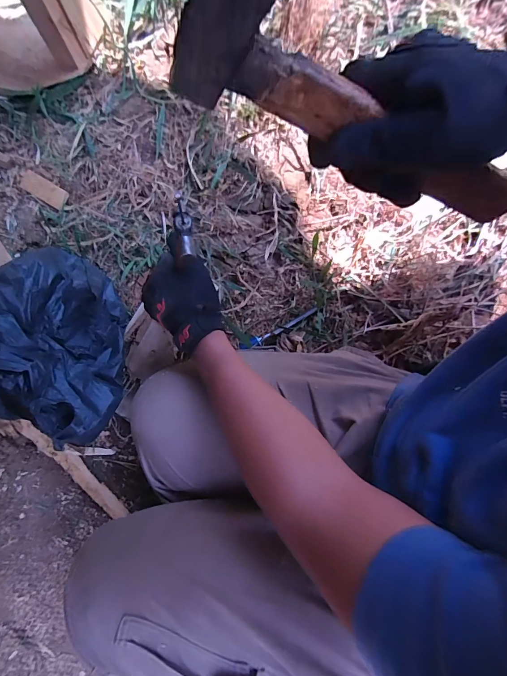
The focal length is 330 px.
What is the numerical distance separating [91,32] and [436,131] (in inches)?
25.31

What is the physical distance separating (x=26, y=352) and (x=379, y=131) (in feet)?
1.540

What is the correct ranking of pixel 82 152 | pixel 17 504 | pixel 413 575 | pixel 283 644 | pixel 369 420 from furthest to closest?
pixel 82 152, pixel 17 504, pixel 369 420, pixel 283 644, pixel 413 575

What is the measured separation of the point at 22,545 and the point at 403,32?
97.6cm

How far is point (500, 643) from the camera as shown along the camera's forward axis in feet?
0.487

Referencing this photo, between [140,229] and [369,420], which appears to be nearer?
[369,420]

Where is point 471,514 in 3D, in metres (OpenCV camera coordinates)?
(0.140, 0.117, 0.220)

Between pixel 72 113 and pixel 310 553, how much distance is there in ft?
2.507

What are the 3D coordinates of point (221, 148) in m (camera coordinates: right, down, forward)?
(-0.055, -0.294, 0.554)

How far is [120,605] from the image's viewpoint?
308 millimetres

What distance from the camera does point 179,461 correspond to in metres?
0.412

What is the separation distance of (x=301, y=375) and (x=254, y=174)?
329 millimetres

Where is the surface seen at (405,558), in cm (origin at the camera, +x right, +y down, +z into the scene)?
(9.3, 13.9, 20.5)

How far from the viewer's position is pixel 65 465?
0.516 m

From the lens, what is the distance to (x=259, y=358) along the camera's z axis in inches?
19.01

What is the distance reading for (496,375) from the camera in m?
0.274

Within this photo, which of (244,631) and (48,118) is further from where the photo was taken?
(48,118)

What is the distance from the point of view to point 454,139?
266 mm

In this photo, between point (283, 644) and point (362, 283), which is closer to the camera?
point (283, 644)

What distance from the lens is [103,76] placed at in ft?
2.039

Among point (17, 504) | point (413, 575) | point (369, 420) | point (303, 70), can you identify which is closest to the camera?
point (413, 575)

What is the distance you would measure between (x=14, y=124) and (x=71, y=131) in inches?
4.83

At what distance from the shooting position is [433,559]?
19.7 centimetres
